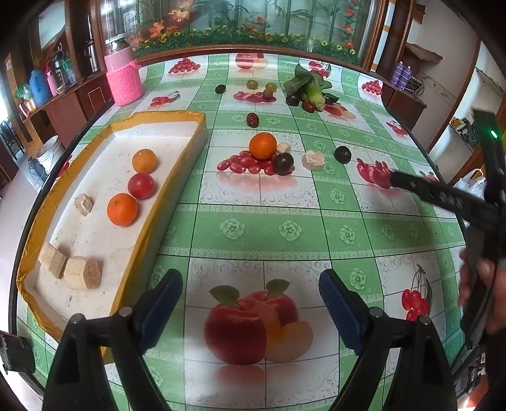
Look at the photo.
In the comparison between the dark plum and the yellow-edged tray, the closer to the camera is the yellow-edged tray.
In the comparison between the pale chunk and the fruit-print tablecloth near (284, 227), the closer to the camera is the fruit-print tablecloth.
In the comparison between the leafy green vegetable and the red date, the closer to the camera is the red date.
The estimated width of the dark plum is 26 mm.
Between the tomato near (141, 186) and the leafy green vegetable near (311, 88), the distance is 361 mm.
